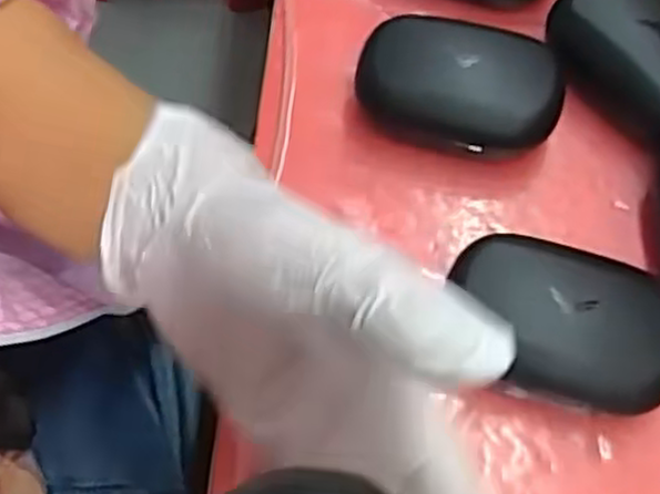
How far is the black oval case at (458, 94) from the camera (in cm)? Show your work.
Edges: (356, 65), (563, 106)
Physical span ≈ 9.1 cm
Span in the image = √((563 - 356)² + (106 - 65)²) = 211 px
Focal length ≈ 830 px
Distance from the camera = focal length · physical span / span in the image = 830 · 9.1 / 211 = 35.8 cm
